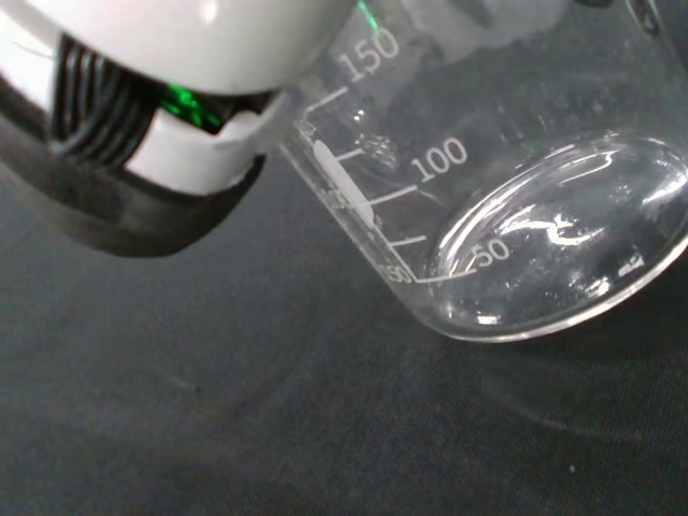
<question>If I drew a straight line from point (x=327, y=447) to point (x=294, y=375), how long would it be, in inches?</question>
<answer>About 1.0 inches, straight-line.</answer>
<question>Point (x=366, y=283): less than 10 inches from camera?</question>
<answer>yes</answer>
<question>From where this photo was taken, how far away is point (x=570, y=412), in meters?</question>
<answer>Around 0.118 meters.</answer>
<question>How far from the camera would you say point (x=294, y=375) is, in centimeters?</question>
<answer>Its depth is about 16.0 centimeters.</answer>
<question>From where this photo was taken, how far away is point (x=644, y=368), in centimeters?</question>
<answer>Point (x=644, y=368) sits about 11.8 centimeters away.</answer>
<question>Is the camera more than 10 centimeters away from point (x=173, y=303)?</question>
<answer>yes</answer>
